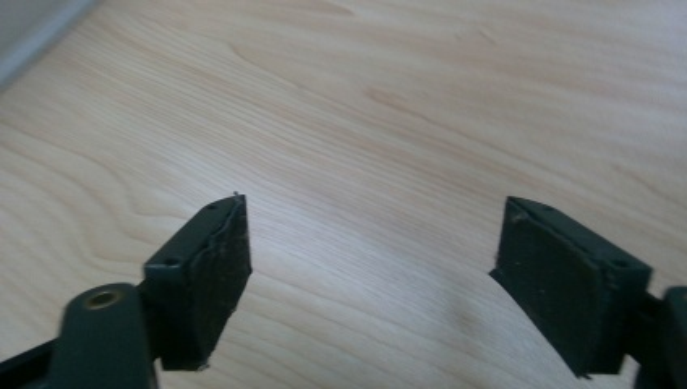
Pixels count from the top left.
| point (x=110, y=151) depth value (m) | 0.185 |
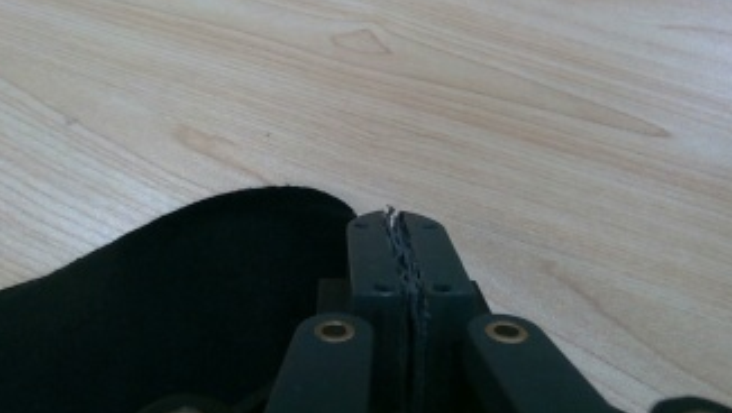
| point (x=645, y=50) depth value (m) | 0.168 |
